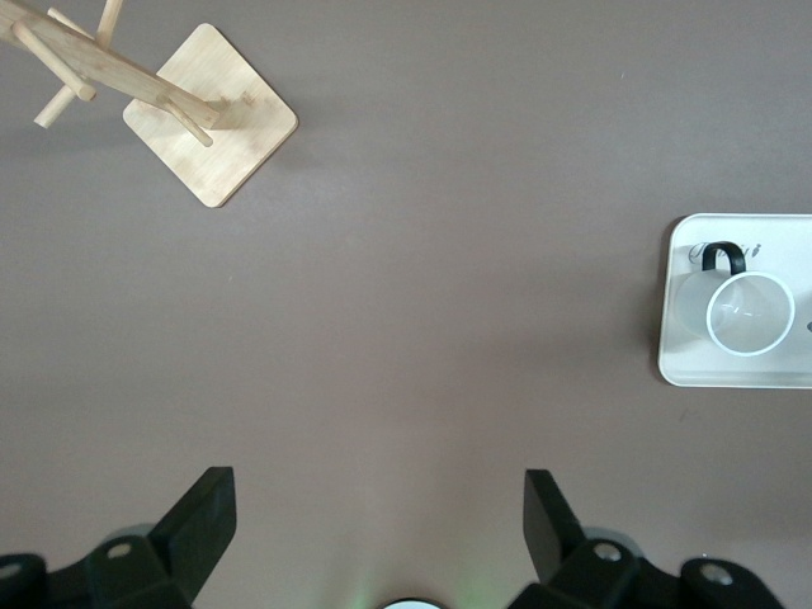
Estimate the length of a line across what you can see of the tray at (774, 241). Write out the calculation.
Actual span ≈ 22.1 cm
Opposite edges: (735, 215), (735, 386)
Apparent span = 386 - 215 = 171 px
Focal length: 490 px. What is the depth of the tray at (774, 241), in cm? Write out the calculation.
Distance from the camera = focal length × actual span / apparent span = 490 × 22.1 / 171 = 63.3 cm
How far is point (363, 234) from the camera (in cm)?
62.7
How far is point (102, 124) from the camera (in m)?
0.616
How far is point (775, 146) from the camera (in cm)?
59.1
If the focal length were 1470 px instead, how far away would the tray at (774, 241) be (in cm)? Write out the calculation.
Distance from the camera = focal length × actual span / apparent span = 1470 × 22.1 / 171 = 190.0 cm
